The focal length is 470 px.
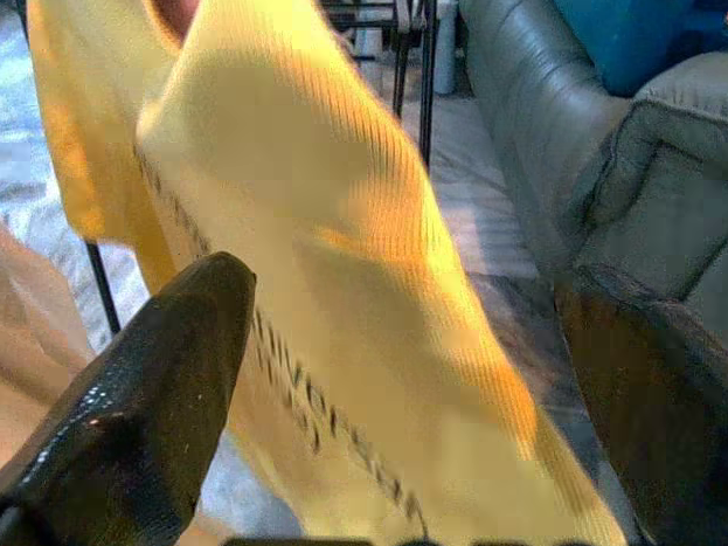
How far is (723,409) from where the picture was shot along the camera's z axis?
61mm

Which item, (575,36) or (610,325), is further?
(575,36)

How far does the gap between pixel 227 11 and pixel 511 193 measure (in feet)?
3.46

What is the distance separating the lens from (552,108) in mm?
794

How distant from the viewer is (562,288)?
0.332 ft

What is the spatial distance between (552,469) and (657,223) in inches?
23.92

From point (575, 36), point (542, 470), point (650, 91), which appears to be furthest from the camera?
point (575, 36)

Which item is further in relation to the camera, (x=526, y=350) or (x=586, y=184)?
(x=526, y=350)

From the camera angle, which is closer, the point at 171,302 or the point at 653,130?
the point at 171,302

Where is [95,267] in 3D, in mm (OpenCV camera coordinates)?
(-438, -9, 770)

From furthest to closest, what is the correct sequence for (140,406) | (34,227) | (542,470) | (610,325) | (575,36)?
1. (34,227)
2. (575,36)
3. (542,470)
4. (610,325)
5. (140,406)

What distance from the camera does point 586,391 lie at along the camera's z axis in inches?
3.68

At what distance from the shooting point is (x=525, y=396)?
0.10 m

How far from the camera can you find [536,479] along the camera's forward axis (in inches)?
4.23

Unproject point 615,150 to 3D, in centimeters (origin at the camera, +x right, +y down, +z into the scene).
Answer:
(34.4, -16.8, 63.8)

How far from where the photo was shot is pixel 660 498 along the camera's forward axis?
71 mm

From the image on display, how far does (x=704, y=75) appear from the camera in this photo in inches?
19.81

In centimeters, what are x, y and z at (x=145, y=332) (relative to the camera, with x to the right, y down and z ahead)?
(-3.2, 0.9, 6.9)

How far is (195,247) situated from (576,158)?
672mm

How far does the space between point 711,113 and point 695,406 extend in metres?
0.56

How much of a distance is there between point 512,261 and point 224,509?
0.71 m

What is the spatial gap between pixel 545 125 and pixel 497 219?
290 millimetres

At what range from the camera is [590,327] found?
8.9cm
